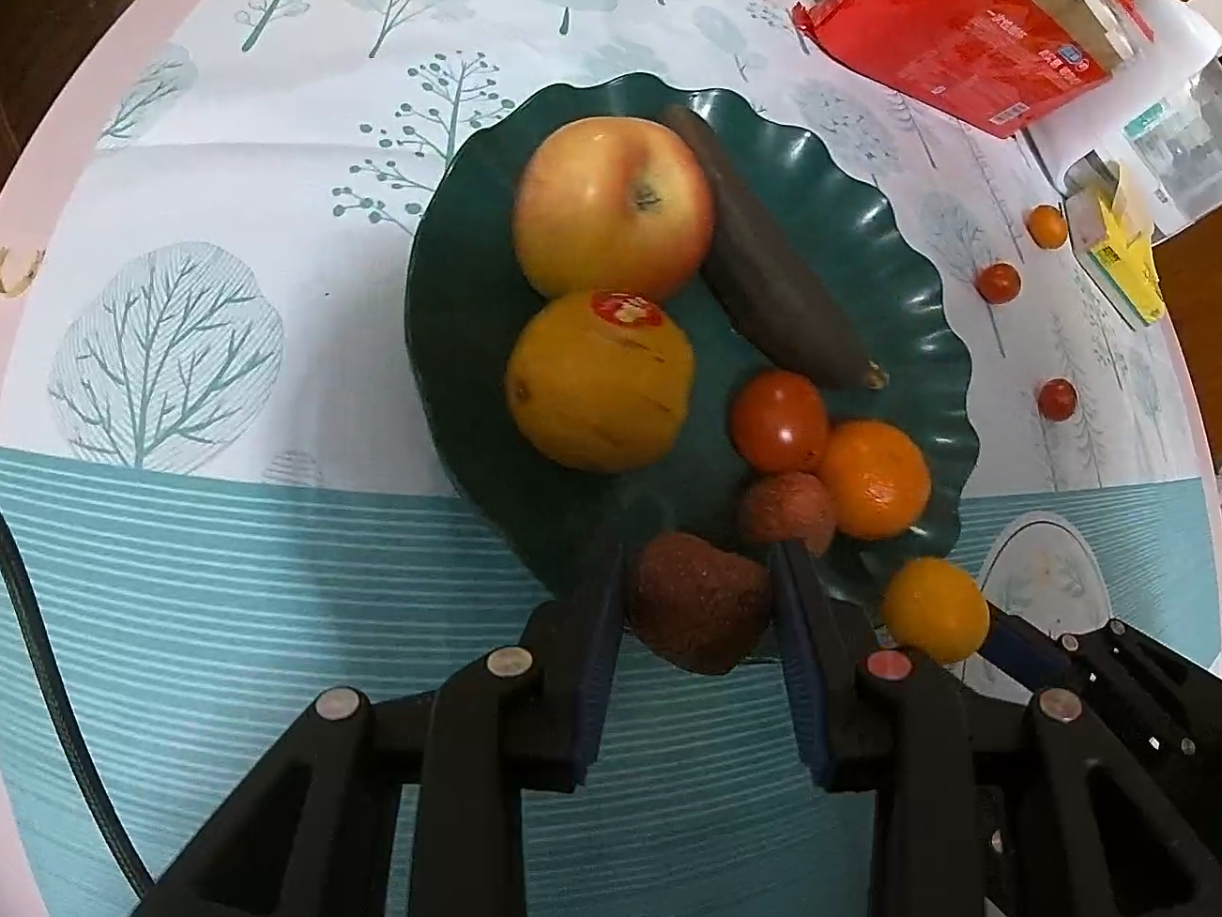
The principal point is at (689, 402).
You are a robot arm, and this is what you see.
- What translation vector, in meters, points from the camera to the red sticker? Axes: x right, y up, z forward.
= (-0.016, 0.026, 0.149)
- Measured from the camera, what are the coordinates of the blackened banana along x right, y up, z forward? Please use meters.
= (0.032, 0.050, 0.202)
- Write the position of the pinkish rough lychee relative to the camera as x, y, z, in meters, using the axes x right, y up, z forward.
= (0.031, -0.032, 0.176)
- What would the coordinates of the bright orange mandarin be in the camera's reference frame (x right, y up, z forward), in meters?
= (0.064, -0.024, 0.191)
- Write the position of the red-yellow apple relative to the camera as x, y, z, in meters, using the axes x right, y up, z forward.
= (-0.021, 0.058, 0.156)
